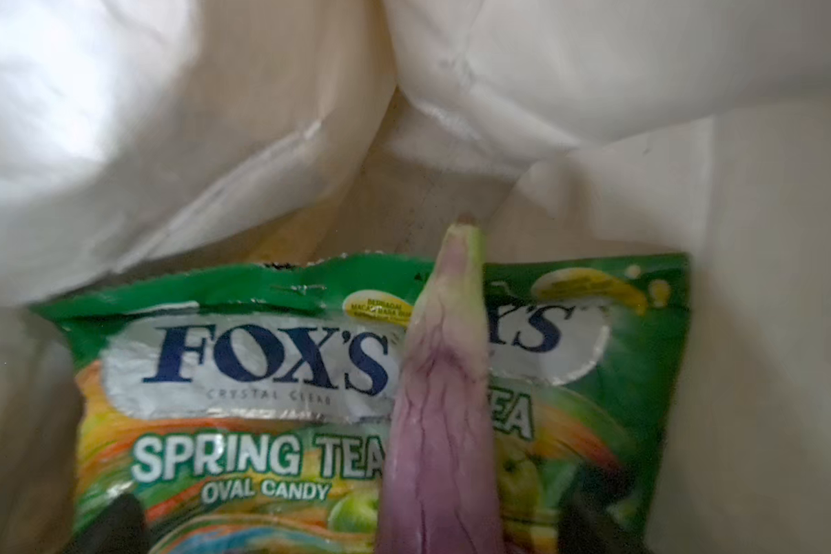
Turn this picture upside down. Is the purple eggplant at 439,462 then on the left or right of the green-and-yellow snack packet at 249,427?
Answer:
Left.
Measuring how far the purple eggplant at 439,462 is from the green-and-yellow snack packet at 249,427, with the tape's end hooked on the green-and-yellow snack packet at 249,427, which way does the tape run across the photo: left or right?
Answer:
Right.
